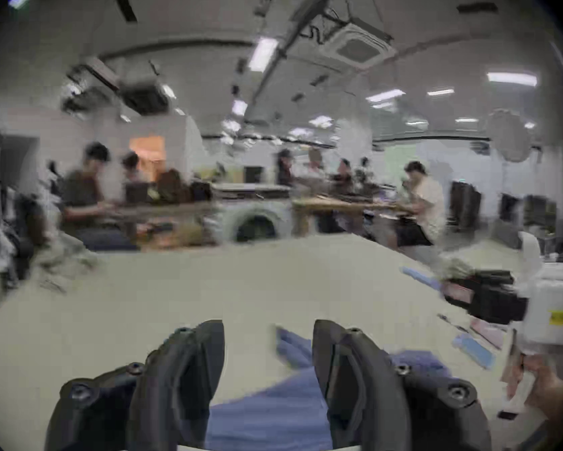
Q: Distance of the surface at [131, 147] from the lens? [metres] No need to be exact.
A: 4.42 metres
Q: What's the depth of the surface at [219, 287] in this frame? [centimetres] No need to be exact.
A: 60 centimetres
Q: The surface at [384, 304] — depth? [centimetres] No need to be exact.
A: 52 centimetres
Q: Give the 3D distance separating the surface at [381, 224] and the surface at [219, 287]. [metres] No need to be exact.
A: 2.75 metres
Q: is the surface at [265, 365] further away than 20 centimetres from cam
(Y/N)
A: Y
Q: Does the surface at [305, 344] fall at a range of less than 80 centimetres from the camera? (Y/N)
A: Y
